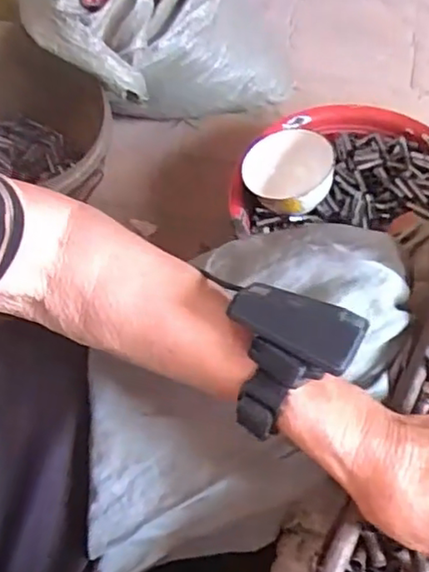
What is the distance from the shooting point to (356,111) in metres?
0.97

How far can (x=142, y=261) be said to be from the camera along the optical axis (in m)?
0.38

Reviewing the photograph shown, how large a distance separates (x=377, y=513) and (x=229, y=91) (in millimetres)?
833

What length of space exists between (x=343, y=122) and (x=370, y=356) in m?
0.63

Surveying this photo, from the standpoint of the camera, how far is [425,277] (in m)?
0.54

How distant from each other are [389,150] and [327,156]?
147 mm

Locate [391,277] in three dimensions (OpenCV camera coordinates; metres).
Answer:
(0.125, -0.006, 0.440)

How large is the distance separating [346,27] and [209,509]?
1115mm

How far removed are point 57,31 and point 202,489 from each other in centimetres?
61.0

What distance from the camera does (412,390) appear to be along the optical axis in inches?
16.27

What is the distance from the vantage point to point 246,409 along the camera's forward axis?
0.35m

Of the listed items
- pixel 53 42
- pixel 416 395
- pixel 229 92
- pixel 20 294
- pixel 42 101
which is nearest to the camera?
pixel 20 294

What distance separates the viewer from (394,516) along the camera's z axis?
0.33 meters

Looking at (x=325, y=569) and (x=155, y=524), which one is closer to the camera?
(x=325, y=569)

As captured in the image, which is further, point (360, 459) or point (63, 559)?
point (63, 559)

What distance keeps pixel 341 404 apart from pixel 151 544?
0.600 feet

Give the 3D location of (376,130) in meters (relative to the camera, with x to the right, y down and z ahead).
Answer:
(0.252, -0.241, 0.970)

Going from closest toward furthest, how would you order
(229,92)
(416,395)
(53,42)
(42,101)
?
1. (416,395)
2. (53,42)
3. (42,101)
4. (229,92)

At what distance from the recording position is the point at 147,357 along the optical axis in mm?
379

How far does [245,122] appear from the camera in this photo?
108.9cm

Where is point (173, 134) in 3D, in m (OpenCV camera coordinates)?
(-0.068, -0.259, 1.093)

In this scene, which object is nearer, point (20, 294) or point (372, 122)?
point (20, 294)

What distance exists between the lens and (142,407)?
44.2cm
